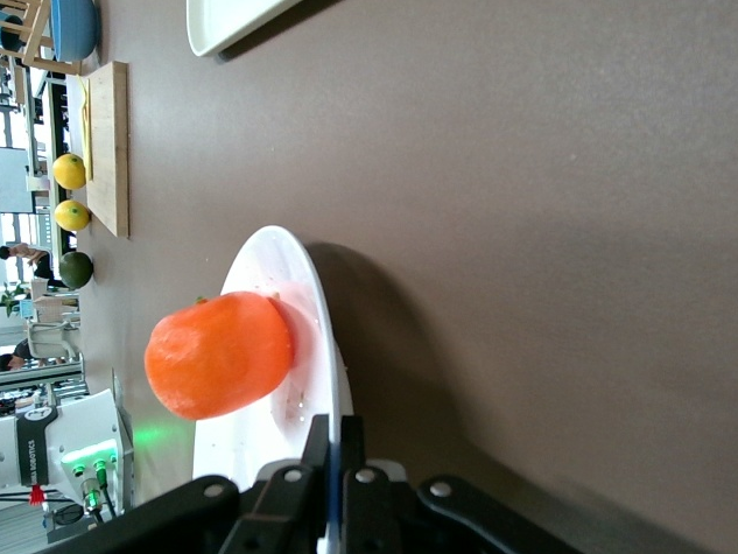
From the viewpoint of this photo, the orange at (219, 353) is 0.206 meters away.
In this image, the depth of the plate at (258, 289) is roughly 0.245 meters.
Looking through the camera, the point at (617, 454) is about 0.125 meters away.
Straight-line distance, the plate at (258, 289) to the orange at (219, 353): 0.049 meters.
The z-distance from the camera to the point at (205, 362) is 0.204 meters.
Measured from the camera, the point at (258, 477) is 0.123 meters away.
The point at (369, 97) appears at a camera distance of 0.202 meters.
